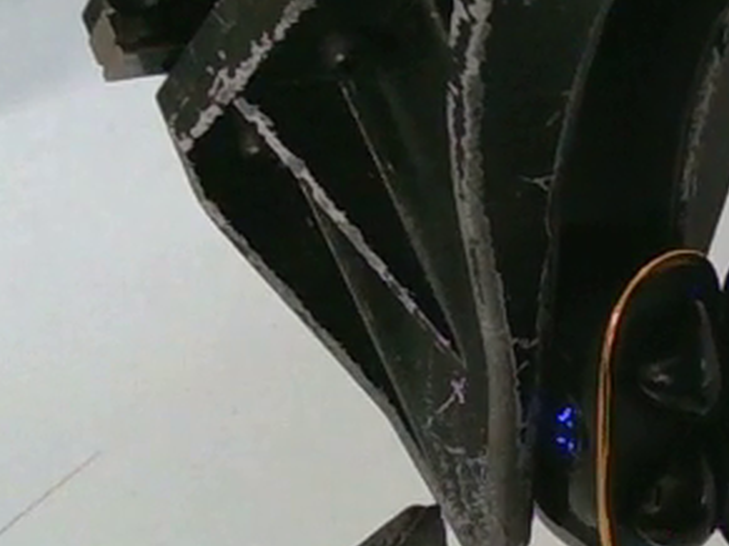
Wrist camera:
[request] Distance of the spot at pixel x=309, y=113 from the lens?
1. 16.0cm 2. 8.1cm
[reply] 1
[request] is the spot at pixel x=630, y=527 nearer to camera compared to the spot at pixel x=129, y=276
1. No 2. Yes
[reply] 2
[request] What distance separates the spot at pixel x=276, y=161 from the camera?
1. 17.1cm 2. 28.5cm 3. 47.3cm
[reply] 1
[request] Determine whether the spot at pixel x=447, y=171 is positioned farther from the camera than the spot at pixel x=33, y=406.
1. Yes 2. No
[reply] 2
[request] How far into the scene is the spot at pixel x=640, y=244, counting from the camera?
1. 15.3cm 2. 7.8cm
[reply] 1
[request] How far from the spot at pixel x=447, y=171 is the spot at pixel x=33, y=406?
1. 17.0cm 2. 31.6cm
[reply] 2
